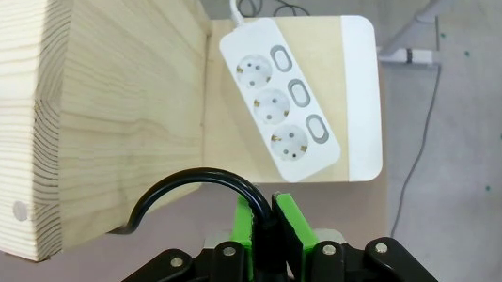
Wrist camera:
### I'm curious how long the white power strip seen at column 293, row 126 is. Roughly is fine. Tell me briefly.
17 centimeters or so.

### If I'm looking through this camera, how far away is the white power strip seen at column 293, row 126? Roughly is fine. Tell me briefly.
Looks like 34 centimeters.

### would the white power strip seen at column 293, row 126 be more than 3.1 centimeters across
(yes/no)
Yes.

